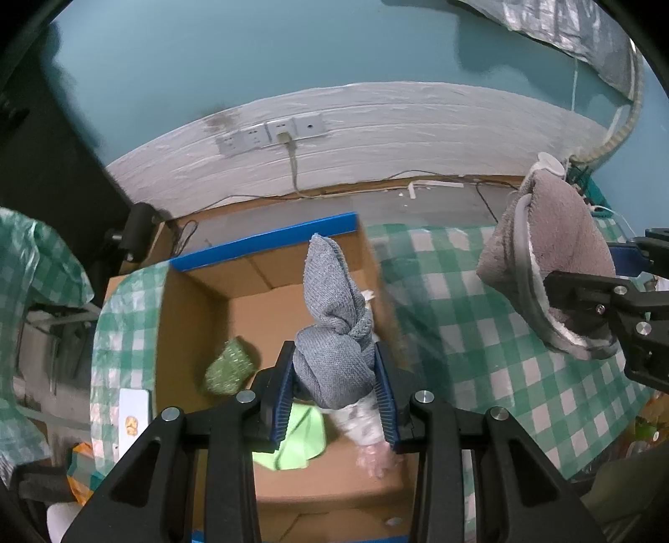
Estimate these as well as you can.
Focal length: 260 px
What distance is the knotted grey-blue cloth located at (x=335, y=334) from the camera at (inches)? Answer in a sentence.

The knotted grey-blue cloth located at (x=335, y=334) appears at a camera distance of 4.2 inches.

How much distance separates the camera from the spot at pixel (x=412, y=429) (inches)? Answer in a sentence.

In this image, the depth of the spot at pixel (x=412, y=429) is roughly 2.7 inches.

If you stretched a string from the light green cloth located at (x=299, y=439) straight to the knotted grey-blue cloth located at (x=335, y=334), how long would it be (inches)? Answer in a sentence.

The 3D distance between the light green cloth located at (x=299, y=439) and the knotted grey-blue cloth located at (x=335, y=334) comes to 7.3 inches.

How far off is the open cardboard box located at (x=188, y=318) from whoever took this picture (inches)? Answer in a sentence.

The camera sees the open cardboard box located at (x=188, y=318) at a depth of 10.9 inches.

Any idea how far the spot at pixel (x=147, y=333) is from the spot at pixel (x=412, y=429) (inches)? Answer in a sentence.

Measured in 3D, the distance from the spot at pixel (x=147, y=333) to the spot at pixel (x=412, y=429) is 17.3 inches.

